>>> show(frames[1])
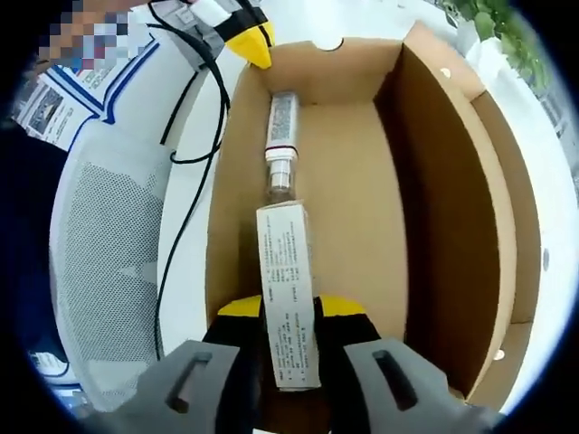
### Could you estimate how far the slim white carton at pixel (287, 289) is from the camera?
It's about 9.4 centimetres away.

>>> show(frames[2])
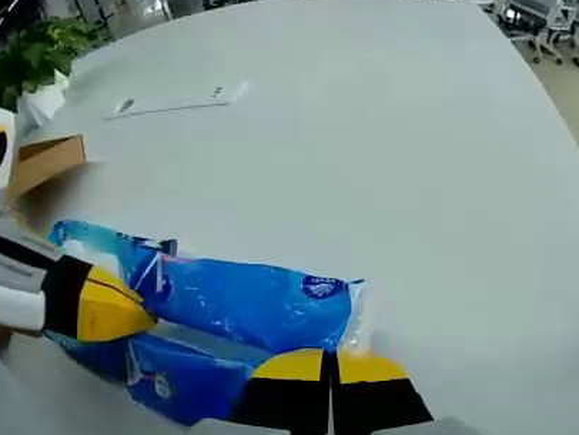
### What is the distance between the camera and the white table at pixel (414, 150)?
Its depth is about 26.3 centimetres.

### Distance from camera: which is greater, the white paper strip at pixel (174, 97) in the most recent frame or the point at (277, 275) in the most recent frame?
That would be the white paper strip at pixel (174, 97) in the most recent frame.

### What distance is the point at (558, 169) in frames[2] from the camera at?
About 21.3 centimetres.

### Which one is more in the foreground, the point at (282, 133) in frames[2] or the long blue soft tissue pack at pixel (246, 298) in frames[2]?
The long blue soft tissue pack at pixel (246, 298) in frames[2] is nearer.

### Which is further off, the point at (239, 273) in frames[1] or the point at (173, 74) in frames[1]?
The point at (173, 74) in frames[1] is further.

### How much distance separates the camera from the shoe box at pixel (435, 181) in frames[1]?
About 11.7 centimetres from the camera.

